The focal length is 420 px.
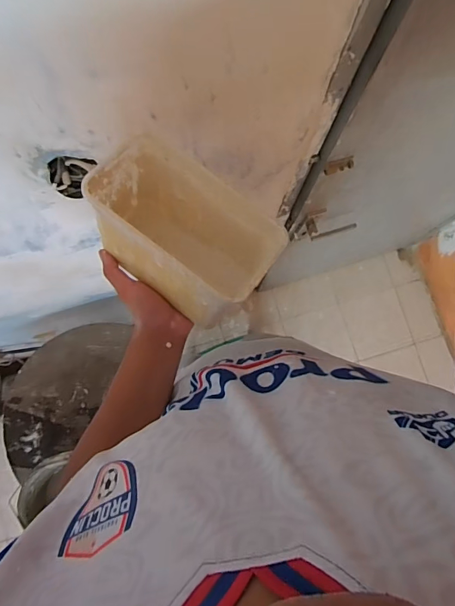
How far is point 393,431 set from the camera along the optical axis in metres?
0.265

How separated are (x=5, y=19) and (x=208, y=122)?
25.8cm

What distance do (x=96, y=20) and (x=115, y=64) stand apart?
0.169 ft

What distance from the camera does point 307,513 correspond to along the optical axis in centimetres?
22.2

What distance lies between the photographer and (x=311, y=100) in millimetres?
557

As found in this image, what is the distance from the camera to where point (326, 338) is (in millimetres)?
2136

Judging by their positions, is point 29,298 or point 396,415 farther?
point 29,298

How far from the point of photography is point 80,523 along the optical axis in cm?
29.3

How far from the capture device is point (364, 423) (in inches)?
10.96

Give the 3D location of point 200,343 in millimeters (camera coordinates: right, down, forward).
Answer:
(-134, 202, 2089)

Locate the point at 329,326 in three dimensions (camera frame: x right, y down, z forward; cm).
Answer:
(52.3, 12.1, 214.7)

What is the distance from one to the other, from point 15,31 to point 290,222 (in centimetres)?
82.5

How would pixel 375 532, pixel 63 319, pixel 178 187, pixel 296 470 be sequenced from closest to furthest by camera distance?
pixel 375 532, pixel 296 470, pixel 178 187, pixel 63 319

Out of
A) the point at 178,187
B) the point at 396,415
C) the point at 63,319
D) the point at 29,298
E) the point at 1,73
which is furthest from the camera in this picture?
the point at 63,319

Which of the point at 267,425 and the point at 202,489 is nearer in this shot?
the point at 202,489

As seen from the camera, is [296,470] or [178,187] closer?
[296,470]

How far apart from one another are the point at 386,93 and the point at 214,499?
0.548 metres

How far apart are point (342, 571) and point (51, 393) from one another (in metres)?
1.300

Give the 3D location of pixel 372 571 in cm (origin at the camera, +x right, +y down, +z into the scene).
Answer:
(6.7, 12.4, 19.4)

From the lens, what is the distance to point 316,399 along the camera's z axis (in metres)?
0.320

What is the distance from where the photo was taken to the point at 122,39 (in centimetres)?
37.5

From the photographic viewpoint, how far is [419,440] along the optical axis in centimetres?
25.3

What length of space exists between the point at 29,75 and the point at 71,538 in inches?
15.34
